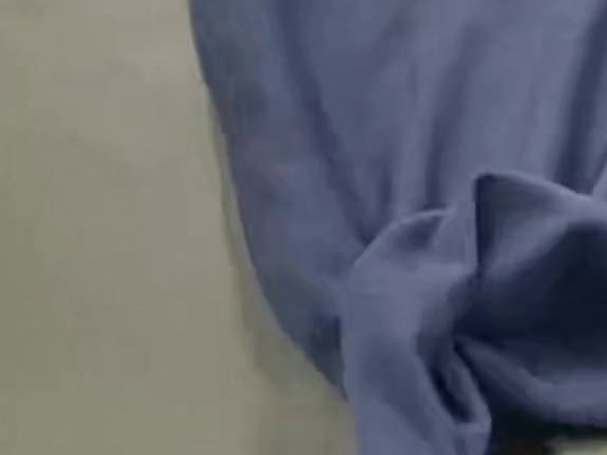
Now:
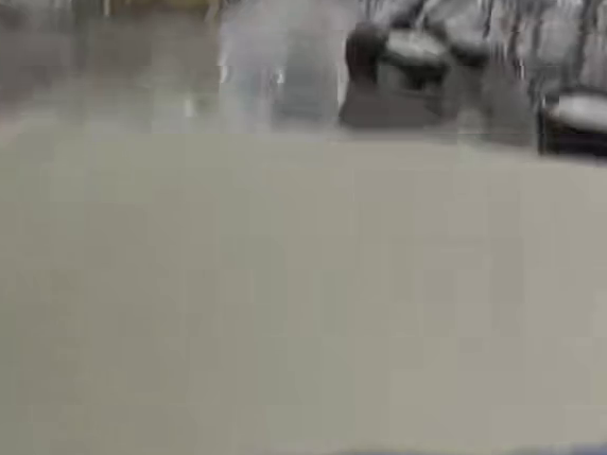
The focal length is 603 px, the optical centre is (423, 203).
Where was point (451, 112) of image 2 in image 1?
out of view
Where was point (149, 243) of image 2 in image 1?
out of view
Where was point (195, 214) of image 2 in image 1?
out of view
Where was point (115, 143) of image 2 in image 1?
out of view
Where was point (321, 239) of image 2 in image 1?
out of view
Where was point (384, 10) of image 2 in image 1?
out of view
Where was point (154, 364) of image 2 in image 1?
out of view
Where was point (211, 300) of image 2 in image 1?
out of view
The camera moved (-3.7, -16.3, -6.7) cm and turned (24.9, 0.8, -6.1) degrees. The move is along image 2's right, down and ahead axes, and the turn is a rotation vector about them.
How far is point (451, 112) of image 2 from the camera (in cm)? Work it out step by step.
Match in image 1: out of view, so can't triangulate
Estimated depth ≈ 338.8 cm
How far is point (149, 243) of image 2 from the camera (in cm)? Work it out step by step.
Match in image 1: out of view, so can't triangulate
Estimated depth ≈ 64.3 cm
